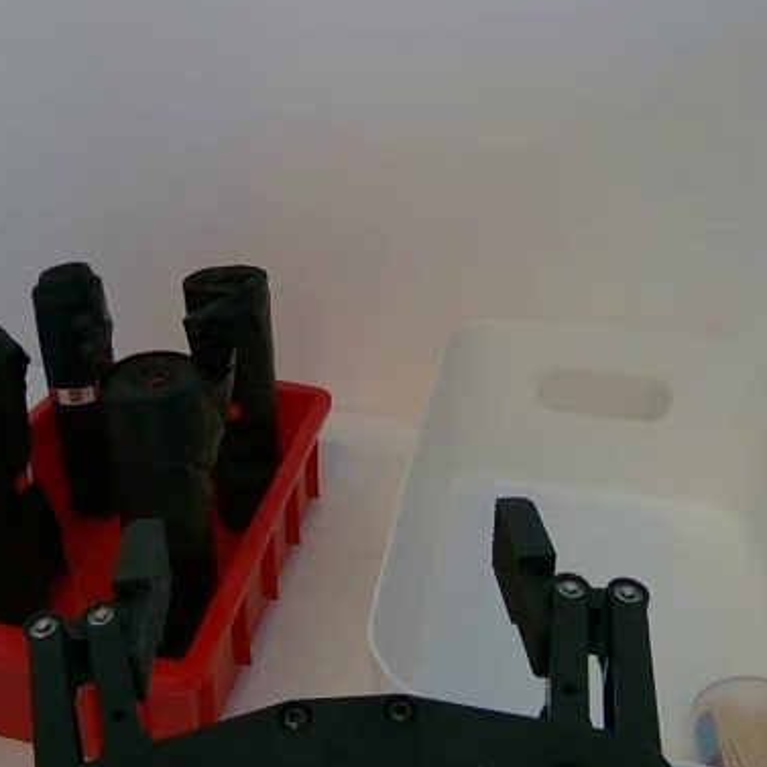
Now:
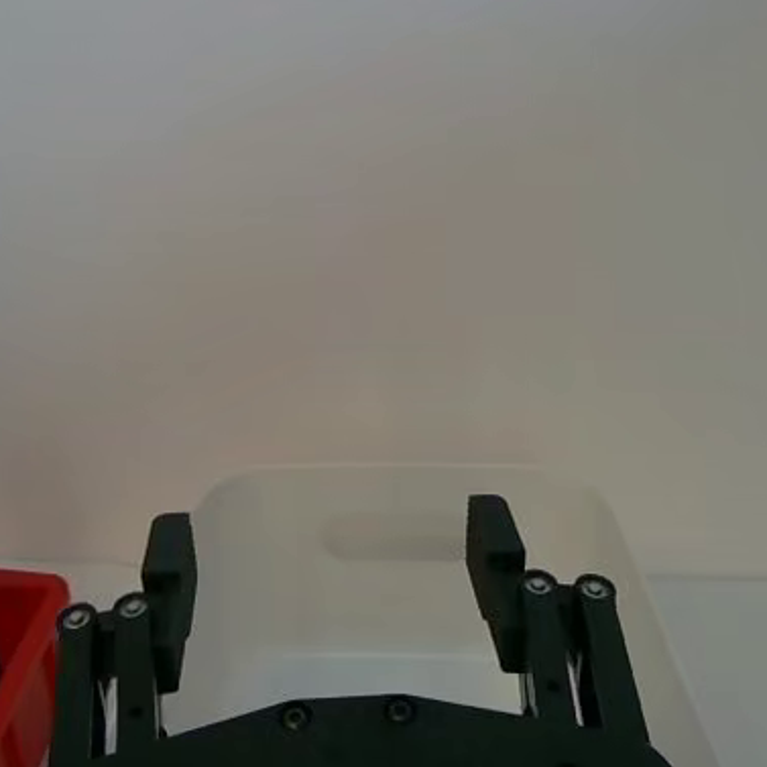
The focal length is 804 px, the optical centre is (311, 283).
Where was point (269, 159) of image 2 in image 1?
[528, 70]
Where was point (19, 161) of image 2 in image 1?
[319, 59]
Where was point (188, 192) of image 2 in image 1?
[455, 93]
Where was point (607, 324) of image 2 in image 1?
out of view
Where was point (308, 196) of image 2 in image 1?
[557, 103]
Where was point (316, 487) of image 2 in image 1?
[538, 343]
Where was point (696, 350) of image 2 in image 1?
out of view
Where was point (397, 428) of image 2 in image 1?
[603, 313]
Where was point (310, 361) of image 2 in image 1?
[535, 247]
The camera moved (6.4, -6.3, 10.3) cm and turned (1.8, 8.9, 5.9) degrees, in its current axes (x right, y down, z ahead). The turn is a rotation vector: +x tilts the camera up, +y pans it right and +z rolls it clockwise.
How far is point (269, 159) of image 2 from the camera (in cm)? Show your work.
Match in image 1: (528, 70)
Lens distortion: small
Without the rotation = (528, 70) rotated by (-1.8, -8.9, -5.9) degrees = (377, 88)
Shift in x = 377 - 269 = 108 px
Pixels from centre = 377 - 311 = 66 px
Depth = (focal length * move right - pixels from centre * move ahead) / shift = (804 * 6.4 - 66 * 10.3) / 108 = (5145.6 - 679.8) / 108 = 4465.8 / 108 = 41.4 cm
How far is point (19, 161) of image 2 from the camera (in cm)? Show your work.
Match in image 1: (319, 59)
Lens distortion: small
Without the rotation = (319, 59) rotated by (-1.8, -8.9, -5.9) degrees = (172, 90)
Shift in x = 172 - 19 = 153 px
Pixels from centre = 172 - 311 = -139 px
Depth = (focal length * move right - pixels from centre * move ahead) / shift = (804 * 6.4 - (-139) * 10.3) / 153 = (5145.6 - (-1431.7)) / 153 = 6577.3 / 153 = 43.0 cm
